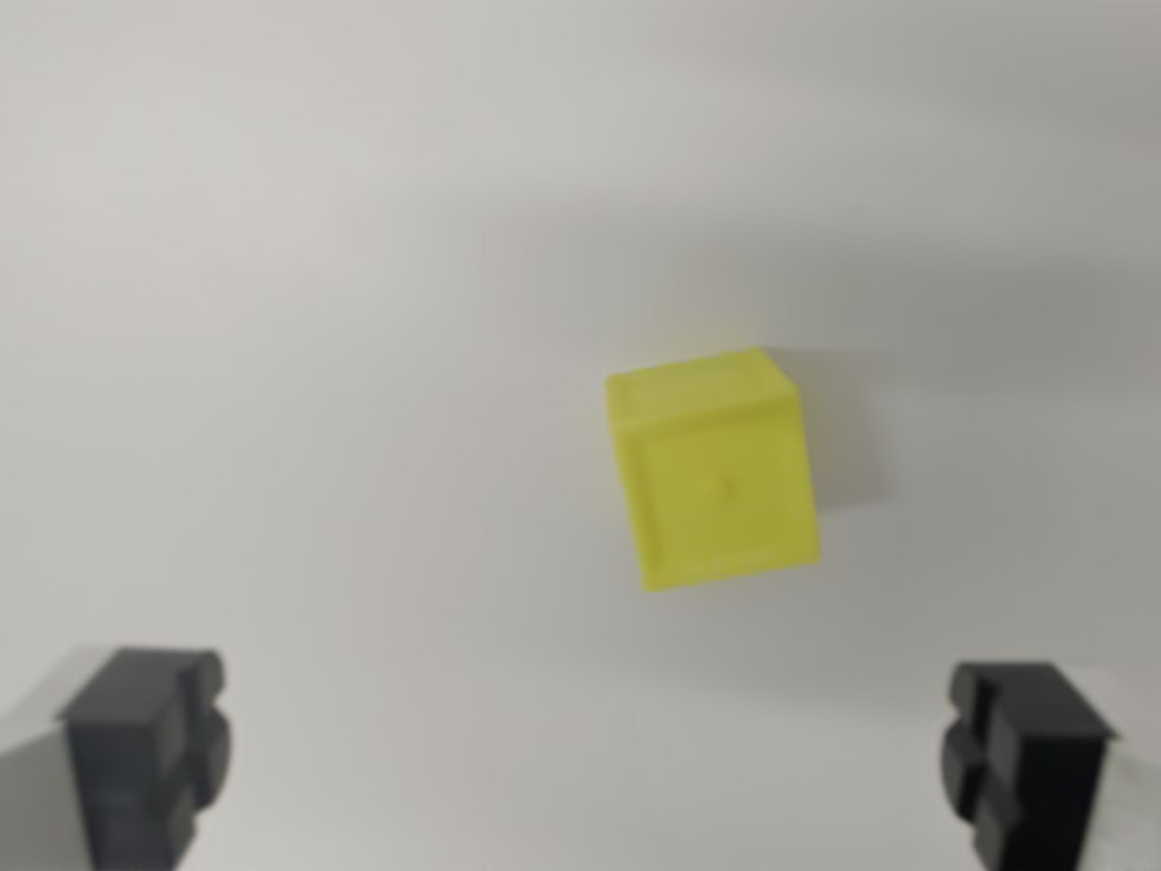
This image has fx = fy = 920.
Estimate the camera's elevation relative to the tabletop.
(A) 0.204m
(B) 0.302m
(B)
